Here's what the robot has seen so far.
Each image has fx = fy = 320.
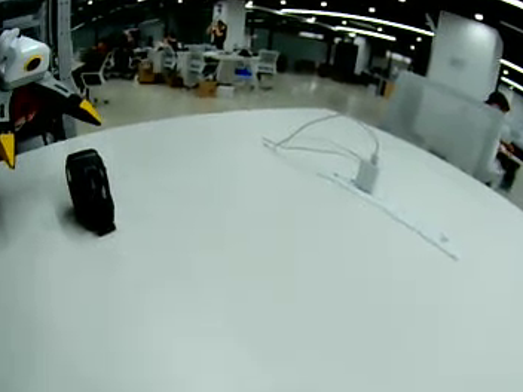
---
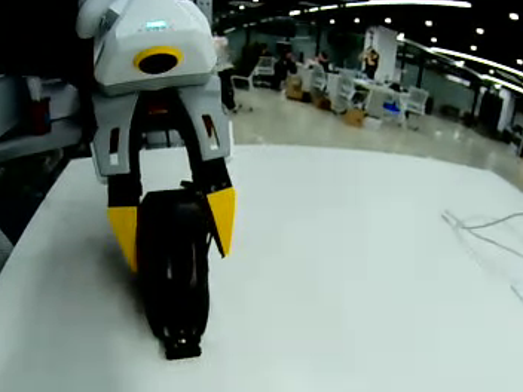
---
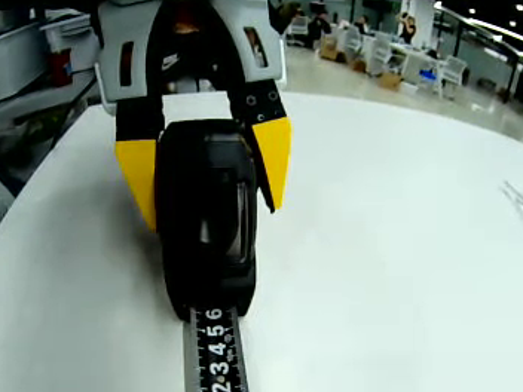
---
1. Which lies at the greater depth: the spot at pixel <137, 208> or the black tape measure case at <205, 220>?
spot at pixel <137, 208>
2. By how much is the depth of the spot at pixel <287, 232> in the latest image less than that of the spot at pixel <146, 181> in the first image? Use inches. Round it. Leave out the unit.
10
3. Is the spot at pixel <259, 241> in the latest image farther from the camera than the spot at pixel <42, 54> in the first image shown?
no
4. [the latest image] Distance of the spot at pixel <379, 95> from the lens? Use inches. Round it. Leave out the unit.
127
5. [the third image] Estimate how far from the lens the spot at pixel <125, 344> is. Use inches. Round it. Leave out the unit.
5
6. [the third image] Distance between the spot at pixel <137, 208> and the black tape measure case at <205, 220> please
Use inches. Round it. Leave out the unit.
5
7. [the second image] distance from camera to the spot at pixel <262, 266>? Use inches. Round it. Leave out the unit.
11
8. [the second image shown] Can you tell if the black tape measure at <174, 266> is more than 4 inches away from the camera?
yes
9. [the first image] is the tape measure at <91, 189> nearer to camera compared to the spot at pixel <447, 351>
no
